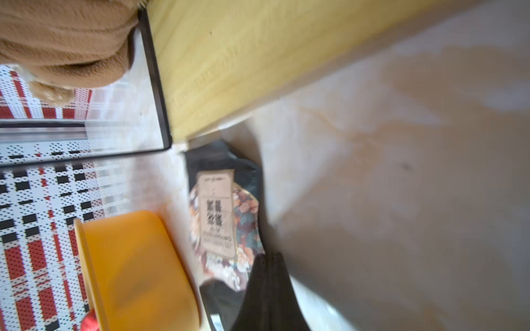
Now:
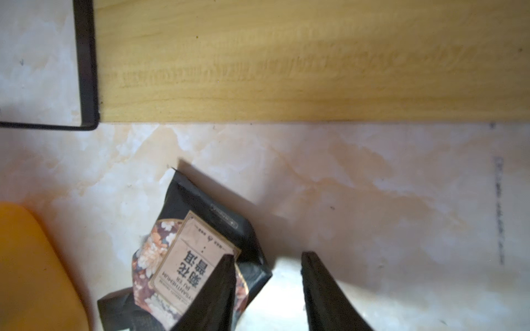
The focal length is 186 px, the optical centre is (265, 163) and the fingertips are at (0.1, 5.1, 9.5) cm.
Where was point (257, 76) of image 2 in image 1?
[263, 37]
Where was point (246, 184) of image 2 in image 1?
[284, 160]
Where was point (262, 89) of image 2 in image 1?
[273, 47]
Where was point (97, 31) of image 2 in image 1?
[160, 72]
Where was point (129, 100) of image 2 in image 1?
[183, 117]
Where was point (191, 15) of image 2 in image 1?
[203, 16]
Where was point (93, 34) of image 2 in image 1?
[158, 76]
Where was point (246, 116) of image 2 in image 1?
[262, 89]
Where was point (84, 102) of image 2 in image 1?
[161, 130]
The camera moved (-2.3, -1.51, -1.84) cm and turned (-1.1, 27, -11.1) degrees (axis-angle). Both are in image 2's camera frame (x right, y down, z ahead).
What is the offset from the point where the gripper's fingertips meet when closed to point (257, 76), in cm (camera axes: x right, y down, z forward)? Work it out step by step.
In image 1: (263, 37)
Lens distortion: small
Corrected for the turn = (263, 37) rotated by (1.1, -27, 11.1) degrees = (197, 13)
Disparity in y = 13 − 76 = -63 px
Pixels from centre = 13 − 163 = -150 px
Depth = (focal length × move down − pixels from centre × move ahead) / disparity = (186 × (-1.51) − (-150) × (-1.84)) / (-63) = (-280.86 − 276) / (-63) = -556.86 / (-63) = 8.8 cm
Right of the camera ≈ -0.4 cm
Down from the camera ≈ -3.9 cm
From the fingertips = (right, down, depth) − fingertips = (-0.4, -3.9, 8.8) − (0.1, 5.1, 9.5) = (-0.5, -9.0, -0.7) cm
Between the fingers? no
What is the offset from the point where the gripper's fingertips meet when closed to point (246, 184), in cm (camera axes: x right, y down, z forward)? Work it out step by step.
In image 1: (284, 160)
Lens distortion: small
Corrected for the turn = (284, 160) rotated by (1.1, -27, 11.1) degrees = (194, 151)
Disparity in x = 194 − 246 = -52 px
Pixels from centre = 194 − 265 = -71 px
Depth = (focal length × move right − pixels from centre × move ahead) / disparity = (186 × (-2.3) − (-71) × (-1.84)) / (-52) = (-427.8 − 130.64) / (-52) = -558.44 / (-52) = 10.7 cm
Right of the camera = (x − centre x) × depth / focal length = (246 − 265) × 10.7 / 186 = -1.1 cm
Down from the camera = (y − centre y) × depth / focal length = (184 − 163) × 10.7 / 186 = 1.2 cm
From the fingertips = (right, down, depth) − fingertips = (-1.1, 1.2, 10.7) − (0.1, 5.1, 9.5) = (-1.2, -3.9, 1.2) cm
Between the fingers? no
